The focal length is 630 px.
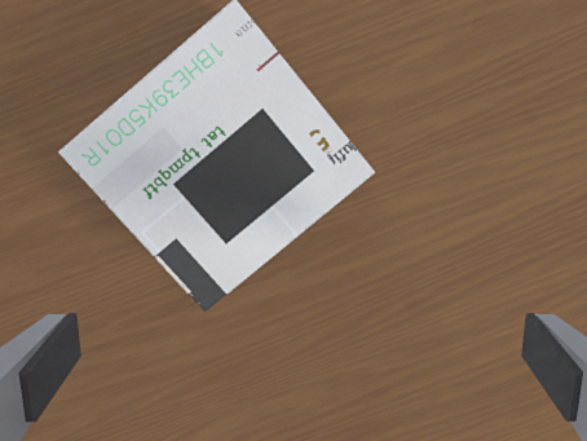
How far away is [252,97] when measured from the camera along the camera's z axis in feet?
0.63

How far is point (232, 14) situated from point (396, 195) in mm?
104

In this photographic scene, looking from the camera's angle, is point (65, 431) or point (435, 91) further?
point (65, 431)

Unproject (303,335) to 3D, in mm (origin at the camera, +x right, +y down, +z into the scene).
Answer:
(4, 48, 264)

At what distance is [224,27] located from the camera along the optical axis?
187 millimetres

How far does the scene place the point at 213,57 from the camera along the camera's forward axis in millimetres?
188

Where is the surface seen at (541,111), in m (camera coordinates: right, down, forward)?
(0.099, -0.043, 0.250)

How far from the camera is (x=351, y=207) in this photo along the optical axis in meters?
0.26

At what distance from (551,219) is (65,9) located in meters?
0.21

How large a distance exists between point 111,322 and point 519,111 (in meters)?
0.18

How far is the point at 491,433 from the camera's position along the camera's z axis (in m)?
0.28

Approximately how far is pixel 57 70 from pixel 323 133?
0.372 feet

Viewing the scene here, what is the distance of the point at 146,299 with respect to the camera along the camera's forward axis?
0.850 ft

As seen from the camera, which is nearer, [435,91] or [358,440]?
[435,91]

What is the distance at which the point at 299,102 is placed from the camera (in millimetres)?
191

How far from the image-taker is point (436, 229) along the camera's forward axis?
0.845 feet
